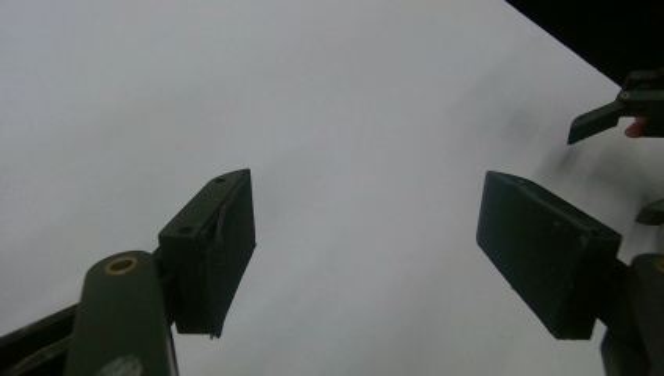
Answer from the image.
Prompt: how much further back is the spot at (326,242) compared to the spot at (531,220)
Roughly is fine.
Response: approximately 13 cm

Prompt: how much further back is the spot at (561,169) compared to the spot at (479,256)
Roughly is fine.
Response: approximately 7 cm

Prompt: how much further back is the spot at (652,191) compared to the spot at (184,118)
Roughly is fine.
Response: approximately 11 cm

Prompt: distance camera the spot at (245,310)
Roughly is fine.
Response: approximately 18 cm

